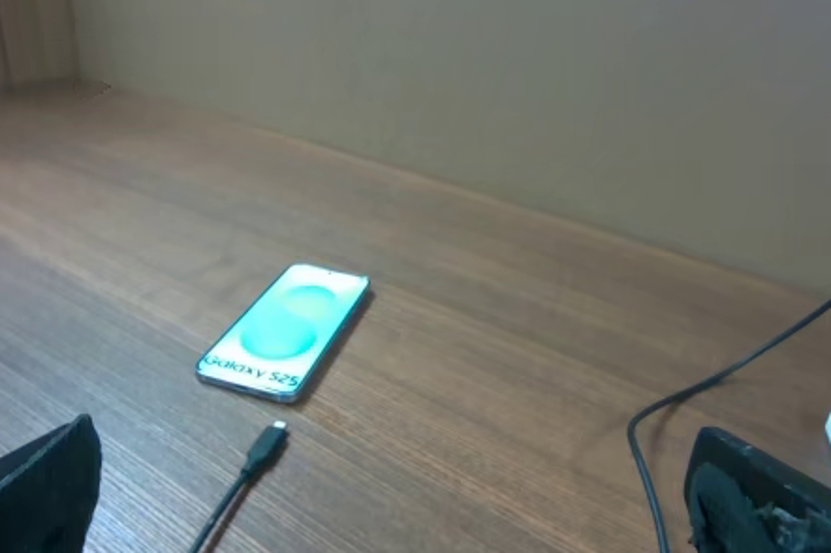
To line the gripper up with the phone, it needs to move 3.3 inches left.
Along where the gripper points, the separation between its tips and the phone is 9.6 inches.
